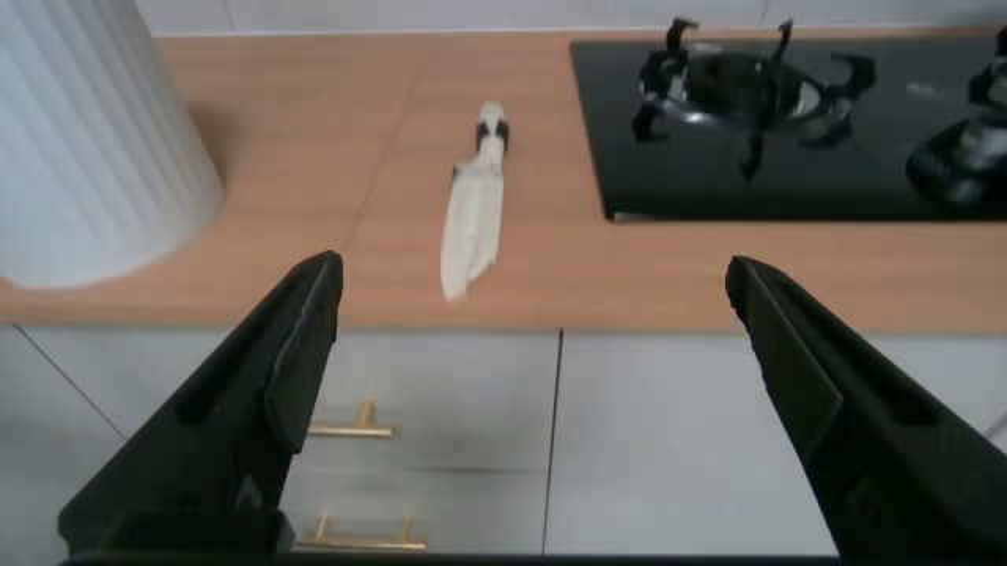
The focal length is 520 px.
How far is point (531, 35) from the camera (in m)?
0.66
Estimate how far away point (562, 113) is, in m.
0.50
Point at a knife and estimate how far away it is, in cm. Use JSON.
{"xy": [475, 205], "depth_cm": 37.7}
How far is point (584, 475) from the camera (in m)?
0.50
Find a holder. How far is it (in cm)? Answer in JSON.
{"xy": [87, 142], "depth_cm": 31.9}
